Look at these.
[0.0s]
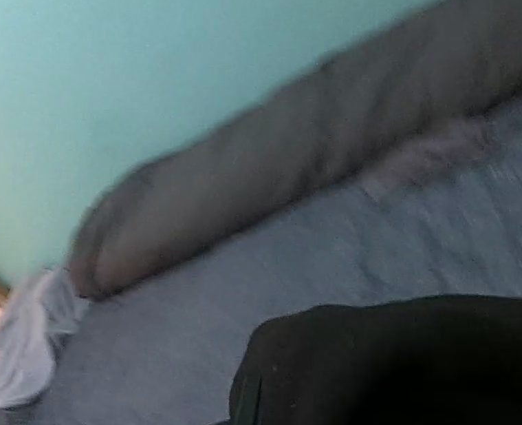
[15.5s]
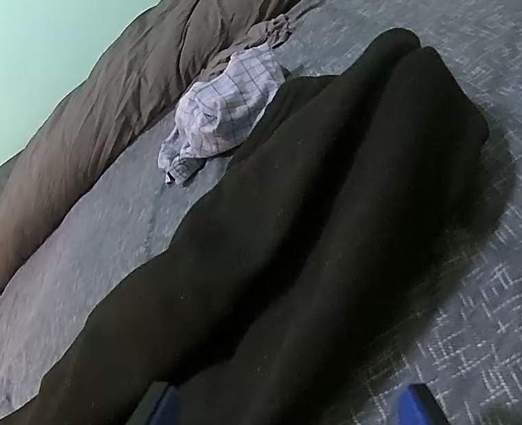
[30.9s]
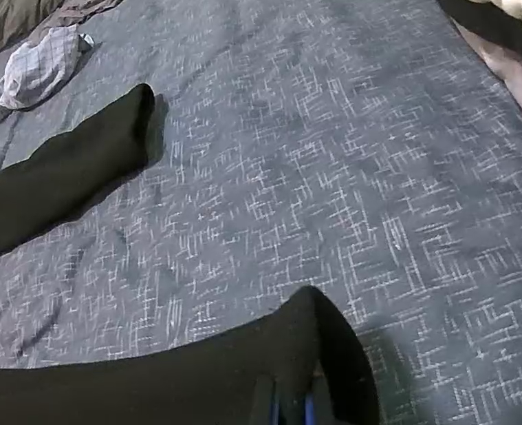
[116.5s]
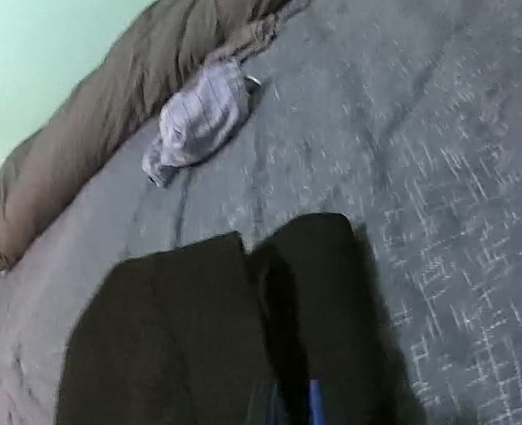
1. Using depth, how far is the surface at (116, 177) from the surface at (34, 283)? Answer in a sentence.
The distance is about 33.4 cm.
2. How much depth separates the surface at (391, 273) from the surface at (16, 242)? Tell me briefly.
Approximately 95.5 cm.
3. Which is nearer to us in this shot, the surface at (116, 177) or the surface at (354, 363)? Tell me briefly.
The surface at (354, 363), I think.
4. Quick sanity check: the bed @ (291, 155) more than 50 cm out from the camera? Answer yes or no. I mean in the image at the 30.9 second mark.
no
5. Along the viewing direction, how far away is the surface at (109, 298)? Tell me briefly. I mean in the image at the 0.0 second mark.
Roughly 121.6 cm.
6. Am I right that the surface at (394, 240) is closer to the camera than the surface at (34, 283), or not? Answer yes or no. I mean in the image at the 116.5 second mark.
yes
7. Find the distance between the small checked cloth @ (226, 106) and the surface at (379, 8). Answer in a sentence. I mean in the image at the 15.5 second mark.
The distance is about 22.8 cm.
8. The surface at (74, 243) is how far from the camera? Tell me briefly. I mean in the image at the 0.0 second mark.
Roughly 118.0 cm from the viewpoint.
